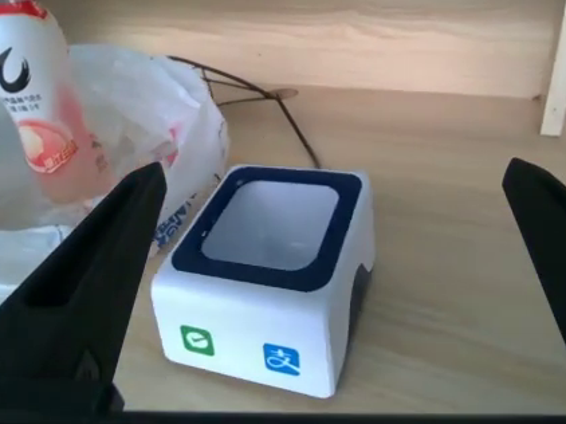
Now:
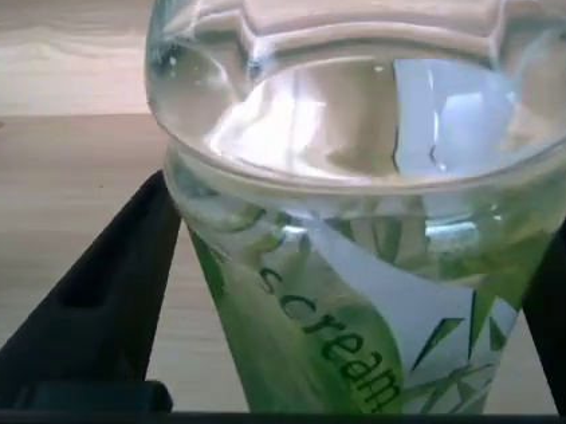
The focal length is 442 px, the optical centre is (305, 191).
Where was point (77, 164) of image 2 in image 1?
[386, 127]
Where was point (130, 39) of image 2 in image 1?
[428, 24]
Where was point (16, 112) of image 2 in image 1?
[306, 81]
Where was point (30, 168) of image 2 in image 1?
[346, 126]
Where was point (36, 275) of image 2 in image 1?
[407, 206]
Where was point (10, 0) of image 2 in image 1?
out of view
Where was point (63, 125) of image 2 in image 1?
[352, 95]
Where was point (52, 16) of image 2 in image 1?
[365, 2]
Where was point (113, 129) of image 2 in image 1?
[401, 101]
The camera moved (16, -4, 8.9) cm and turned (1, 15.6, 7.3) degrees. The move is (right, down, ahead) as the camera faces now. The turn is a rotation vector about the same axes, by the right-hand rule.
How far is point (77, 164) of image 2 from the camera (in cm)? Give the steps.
Same point in image 1: (386, 127)
Lens distortion: small
Without the rotation = (386, 127) rotated by (-1, -15.6, -7.3) degrees = (257, 133)
Disparity in x = 257 - 77 = 180 px
Pixels from centre = 257 - 305 = -48 px
Depth = (focal length * move right - pixels from centre * move ahead) / disparity = (442 * 16 - (-48) * 8.9) / 180 = (7072 - (-427.2)) / 180 = 7499.2 / 180 = 41.7 cm
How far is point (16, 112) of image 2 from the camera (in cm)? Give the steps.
Same point in image 1: (306, 81)
Lens distortion: small
Without the rotation = (306, 81) rotated by (-1, -15.6, -7.3) degrees = (169, 93)
Disparity in x = 169 - 16 = 153 px
Pixels from centre = 169 - 305 = -136 px
Depth = (focal length * move right - pixels from centre * move ahead) / disparity = (442 * 16 - (-136) * 8.9) / 153 = (7072 - (-1210.4)) / 153 = 8282.4 / 153 = 54.1 cm
